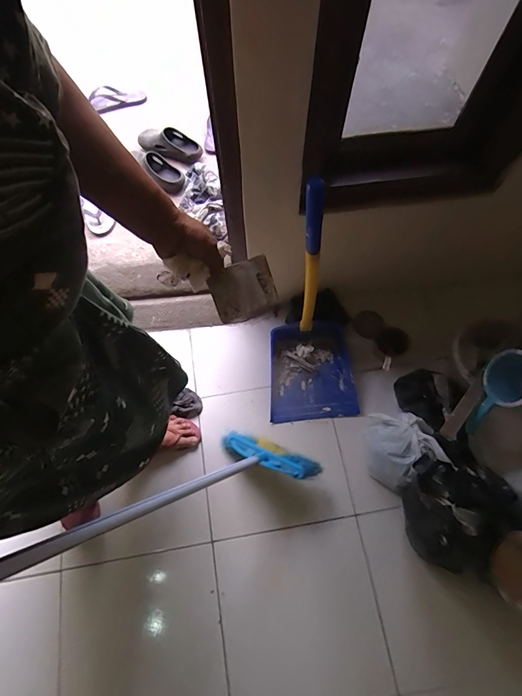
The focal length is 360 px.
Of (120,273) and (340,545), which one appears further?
(120,273)

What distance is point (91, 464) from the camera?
0.585 meters

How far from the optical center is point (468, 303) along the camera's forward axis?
3.284 feet

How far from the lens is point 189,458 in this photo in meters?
1.010

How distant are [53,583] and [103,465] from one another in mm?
566

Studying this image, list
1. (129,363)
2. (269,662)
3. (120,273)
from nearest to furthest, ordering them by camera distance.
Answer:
1. (129,363)
2. (269,662)
3. (120,273)

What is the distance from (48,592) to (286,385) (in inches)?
32.02

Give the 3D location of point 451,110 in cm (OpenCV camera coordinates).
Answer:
(69.0, -85.8, 131.9)

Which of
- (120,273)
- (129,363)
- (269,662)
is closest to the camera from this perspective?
(129,363)

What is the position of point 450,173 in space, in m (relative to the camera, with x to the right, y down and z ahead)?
(0.427, -0.394, 0.822)

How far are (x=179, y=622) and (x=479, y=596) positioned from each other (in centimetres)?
72.8

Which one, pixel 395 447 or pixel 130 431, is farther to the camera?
pixel 395 447

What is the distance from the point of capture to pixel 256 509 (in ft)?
3.133

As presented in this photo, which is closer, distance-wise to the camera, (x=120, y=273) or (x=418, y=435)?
(x=418, y=435)

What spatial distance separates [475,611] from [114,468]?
90.0 centimetres

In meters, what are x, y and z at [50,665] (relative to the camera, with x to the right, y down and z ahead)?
(-0.506, 0.761, 0.874)

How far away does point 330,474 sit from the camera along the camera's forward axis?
991 millimetres

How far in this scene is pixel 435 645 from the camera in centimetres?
86.7

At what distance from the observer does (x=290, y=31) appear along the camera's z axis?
0.496 meters

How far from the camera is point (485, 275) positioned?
0.908m

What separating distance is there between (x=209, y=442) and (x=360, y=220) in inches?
28.47

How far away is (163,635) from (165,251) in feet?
3.089

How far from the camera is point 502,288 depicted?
92.0 centimetres
